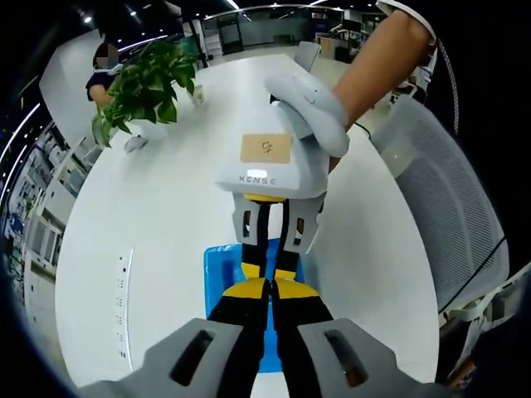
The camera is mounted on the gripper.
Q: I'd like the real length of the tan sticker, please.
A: 0.025 m
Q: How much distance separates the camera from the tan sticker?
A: 0.087 m
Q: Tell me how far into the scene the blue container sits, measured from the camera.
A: 0.240 m
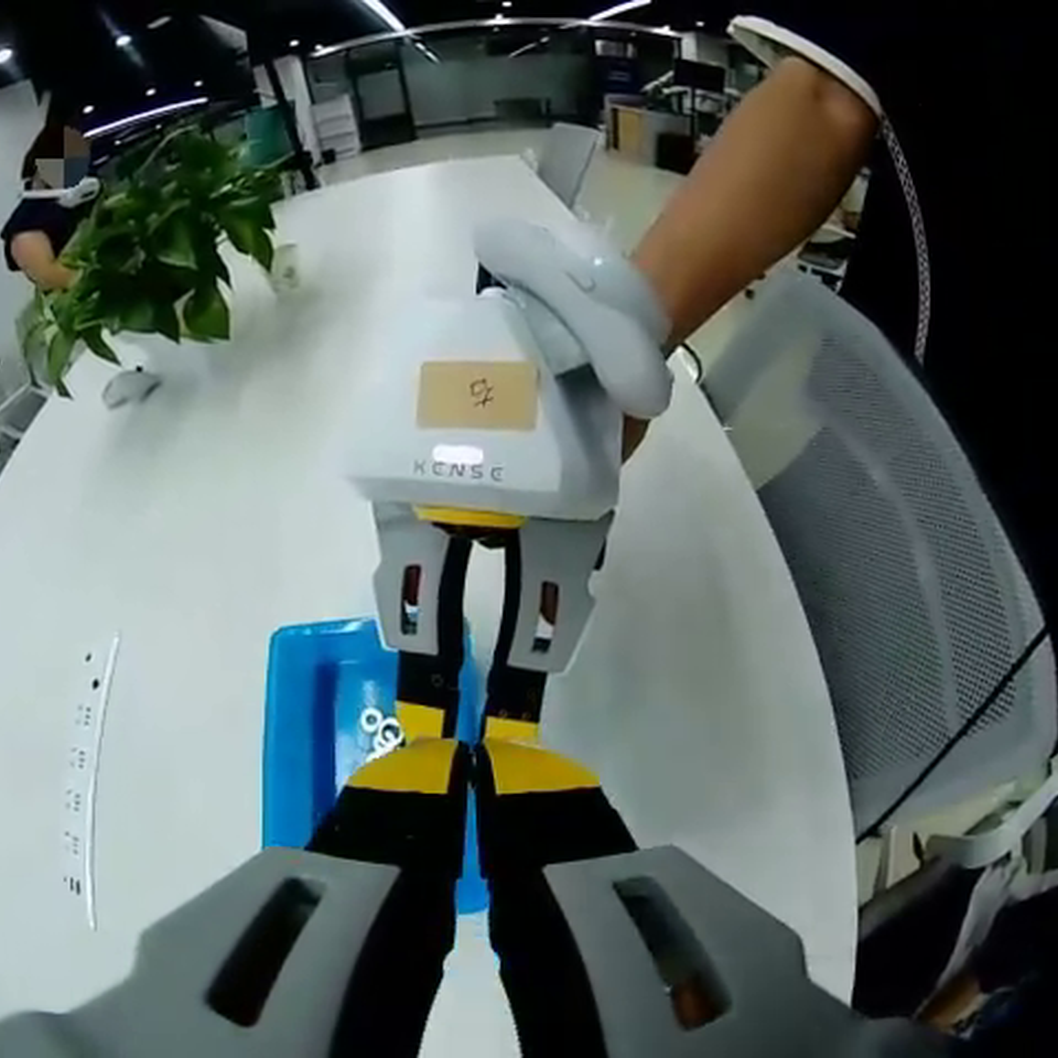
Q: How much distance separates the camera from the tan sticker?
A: 0.096 m
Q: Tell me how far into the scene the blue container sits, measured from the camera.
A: 0.297 m
